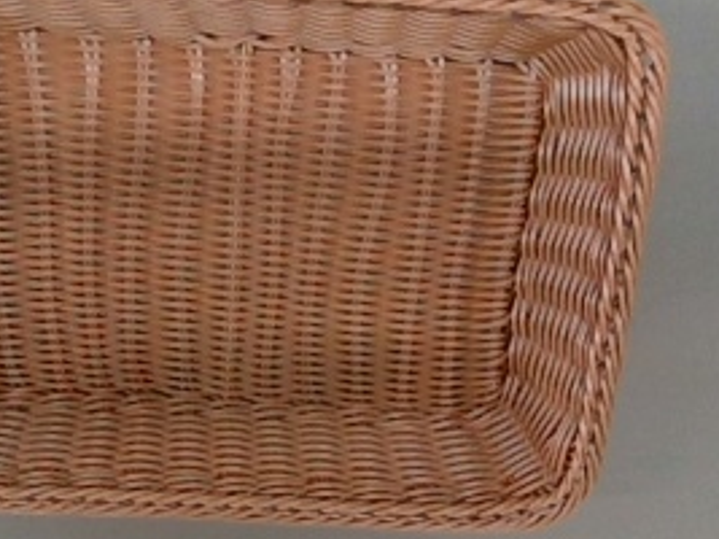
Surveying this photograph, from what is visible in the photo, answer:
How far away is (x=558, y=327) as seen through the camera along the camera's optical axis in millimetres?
491

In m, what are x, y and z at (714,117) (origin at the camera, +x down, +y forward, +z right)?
(-0.070, 0.503, 0.165)

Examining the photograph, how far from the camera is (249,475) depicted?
47.7 cm

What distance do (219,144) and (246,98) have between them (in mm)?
24

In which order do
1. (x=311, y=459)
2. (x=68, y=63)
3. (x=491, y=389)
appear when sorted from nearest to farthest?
(x=68, y=63) < (x=311, y=459) < (x=491, y=389)

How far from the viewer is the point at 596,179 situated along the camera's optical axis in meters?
0.460

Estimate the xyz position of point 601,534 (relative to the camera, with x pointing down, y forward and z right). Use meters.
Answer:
(0.144, 0.564, 0.130)

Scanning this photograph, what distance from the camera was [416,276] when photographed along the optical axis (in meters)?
0.505

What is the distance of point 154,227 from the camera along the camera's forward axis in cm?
48.3

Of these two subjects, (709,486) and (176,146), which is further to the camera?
(709,486)

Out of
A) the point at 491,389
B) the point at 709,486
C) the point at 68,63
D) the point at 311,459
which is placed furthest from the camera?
the point at 709,486

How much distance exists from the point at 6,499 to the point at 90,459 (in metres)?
0.042

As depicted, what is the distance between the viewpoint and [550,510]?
0.482 meters

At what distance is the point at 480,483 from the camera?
0.489 m

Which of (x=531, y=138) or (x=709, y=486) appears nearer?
(x=531, y=138)

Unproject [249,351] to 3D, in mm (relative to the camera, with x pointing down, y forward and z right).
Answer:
(41, 508, -55)

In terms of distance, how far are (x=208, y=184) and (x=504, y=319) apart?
6.23 inches

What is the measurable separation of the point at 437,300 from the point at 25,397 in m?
0.207

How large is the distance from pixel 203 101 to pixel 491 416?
0.209 meters

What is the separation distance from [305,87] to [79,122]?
10.2 cm

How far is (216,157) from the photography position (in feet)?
1.563

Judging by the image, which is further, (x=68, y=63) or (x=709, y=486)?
(x=709, y=486)

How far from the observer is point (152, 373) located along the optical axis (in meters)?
0.505
